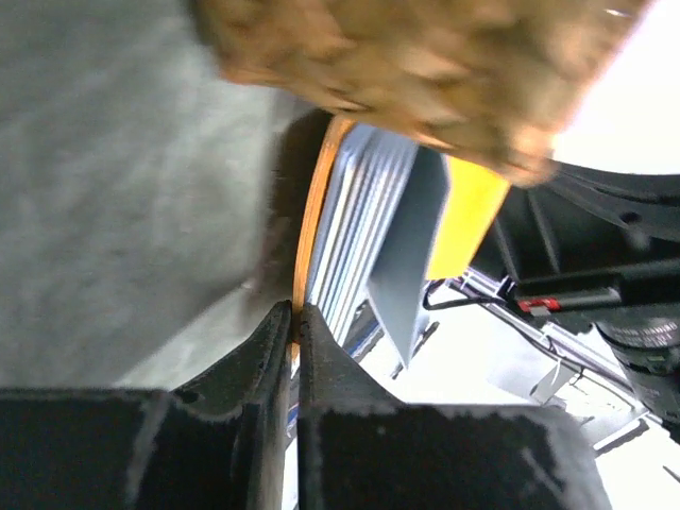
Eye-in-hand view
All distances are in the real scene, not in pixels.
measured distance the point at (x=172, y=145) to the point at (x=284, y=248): 7.7 centimetres
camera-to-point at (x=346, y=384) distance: 8.2 centimetres
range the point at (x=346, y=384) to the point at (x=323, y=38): 5.6 centimetres
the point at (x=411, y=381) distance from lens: 113.0 centimetres
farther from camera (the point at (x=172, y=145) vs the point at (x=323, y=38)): the point at (x=172, y=145)
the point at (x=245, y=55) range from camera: 7.3 centimetres
